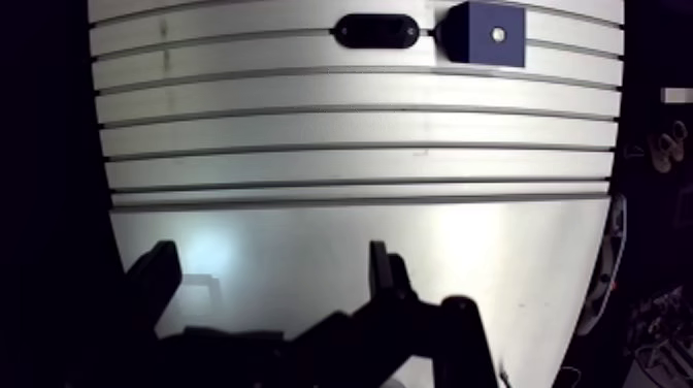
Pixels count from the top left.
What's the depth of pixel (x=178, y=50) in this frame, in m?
0.459
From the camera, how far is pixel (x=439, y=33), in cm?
45.5
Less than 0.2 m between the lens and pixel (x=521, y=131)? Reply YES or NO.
NO
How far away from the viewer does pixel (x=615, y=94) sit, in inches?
19.4
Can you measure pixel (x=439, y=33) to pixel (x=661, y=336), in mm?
2336
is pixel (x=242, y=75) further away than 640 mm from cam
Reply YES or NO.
NO
